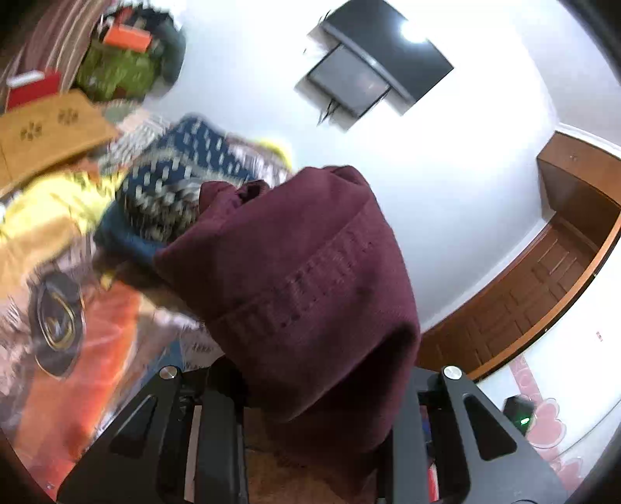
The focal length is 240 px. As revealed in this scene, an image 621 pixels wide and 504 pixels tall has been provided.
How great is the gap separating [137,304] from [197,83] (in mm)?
1433

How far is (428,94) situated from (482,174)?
0.716 m

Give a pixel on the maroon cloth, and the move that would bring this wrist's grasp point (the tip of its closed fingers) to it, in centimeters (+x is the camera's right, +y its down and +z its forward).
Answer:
[302,279], offset (-0.2, -2.7, -7.1)

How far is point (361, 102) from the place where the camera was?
3.655 feet

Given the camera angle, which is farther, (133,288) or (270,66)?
(270,66)

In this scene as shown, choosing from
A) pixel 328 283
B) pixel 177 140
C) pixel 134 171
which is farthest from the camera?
pixel 177 140

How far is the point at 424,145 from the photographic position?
4.241 ft

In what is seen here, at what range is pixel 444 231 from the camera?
1629 millimetres

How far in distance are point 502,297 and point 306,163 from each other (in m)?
1.979

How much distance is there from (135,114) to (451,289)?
2587 millimetres

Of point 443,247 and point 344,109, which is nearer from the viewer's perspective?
point 344,109

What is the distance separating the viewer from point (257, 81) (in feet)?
3.630

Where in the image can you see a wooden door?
(543, 279)

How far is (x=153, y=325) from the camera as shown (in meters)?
0.272

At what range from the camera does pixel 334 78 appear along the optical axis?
3.411 feet

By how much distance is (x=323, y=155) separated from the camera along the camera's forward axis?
136.8cm

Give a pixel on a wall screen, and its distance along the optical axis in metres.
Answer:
(369, 73), 1.013 metres

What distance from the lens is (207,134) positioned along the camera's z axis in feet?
1.055

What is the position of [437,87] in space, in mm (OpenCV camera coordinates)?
(782, -1004, 1066)

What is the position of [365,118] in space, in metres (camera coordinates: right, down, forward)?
(0.319, -0.777, 1.226)
